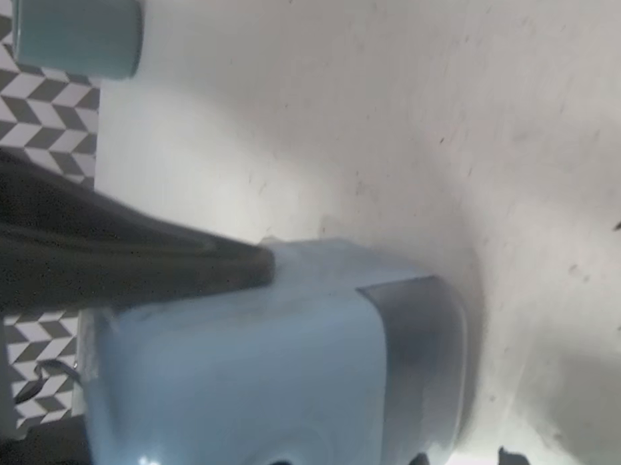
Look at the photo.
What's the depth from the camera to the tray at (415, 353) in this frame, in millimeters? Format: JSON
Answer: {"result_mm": 105}
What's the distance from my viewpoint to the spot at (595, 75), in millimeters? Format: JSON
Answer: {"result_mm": 85}
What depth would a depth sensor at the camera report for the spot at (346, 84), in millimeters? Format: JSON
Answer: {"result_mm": 163}
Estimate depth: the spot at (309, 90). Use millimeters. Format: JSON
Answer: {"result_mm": 184}
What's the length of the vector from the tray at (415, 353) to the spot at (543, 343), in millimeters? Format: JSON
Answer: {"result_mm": 31}
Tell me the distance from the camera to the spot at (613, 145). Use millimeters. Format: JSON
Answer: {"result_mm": 83}
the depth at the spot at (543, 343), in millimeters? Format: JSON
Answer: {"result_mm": 100}
